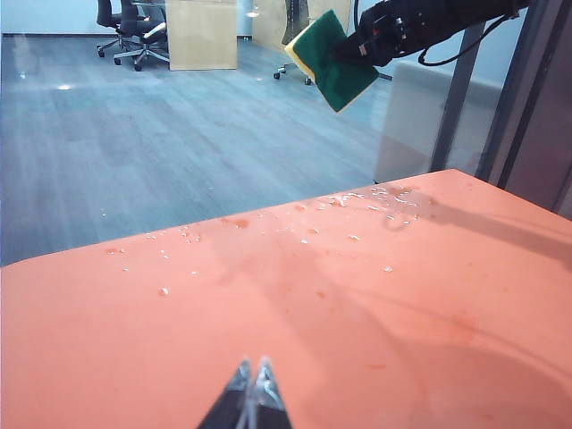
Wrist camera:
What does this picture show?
It shows a black robot arm holding a sponge over an orange table with drops of liquid on it, in an office-like room.

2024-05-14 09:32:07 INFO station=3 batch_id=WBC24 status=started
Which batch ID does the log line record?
The batch ID is WBC24.

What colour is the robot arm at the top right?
The robot arm is black.

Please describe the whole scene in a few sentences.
A smooth orange tabletop with scattered drops of clear liquid fills the lower part of the view, and the tips of a gripper show at the bottom edge. Above the far side of the table, a black robot arm holds a green and yellow sponge. Behind it is an office-like room with a grey-blue floor, some dark office chairs and light wooden panels.

Need depth of the sponge located at (x=335, y=61) from the camera. Answer in cm. Leave out the unit.
49.1

